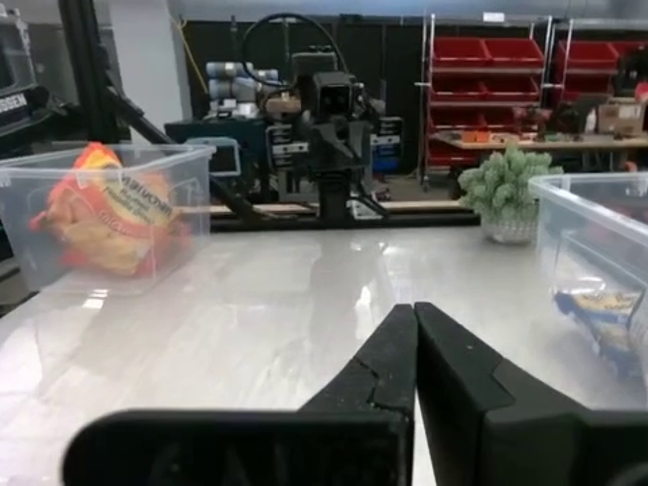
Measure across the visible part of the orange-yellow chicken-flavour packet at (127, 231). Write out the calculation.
Real size ≈ 14.3 cm
Endpoints: (63, 178), (164, 261)
Apparent size = √((164 - 63)² + (261 - 178)²) = 131 px
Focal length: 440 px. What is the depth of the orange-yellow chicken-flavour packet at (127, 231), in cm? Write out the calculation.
Distance = focal length · real size / apparent size = 440 · 14.3 / 131 = 48.0 cm
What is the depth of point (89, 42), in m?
0.616
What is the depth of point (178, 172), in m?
0.554
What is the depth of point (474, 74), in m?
3.692
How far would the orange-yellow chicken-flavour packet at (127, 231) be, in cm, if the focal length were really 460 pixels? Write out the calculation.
Distance = focal length · real size / apparent size = 460 · 14.3 / 131 = 50.2 cm
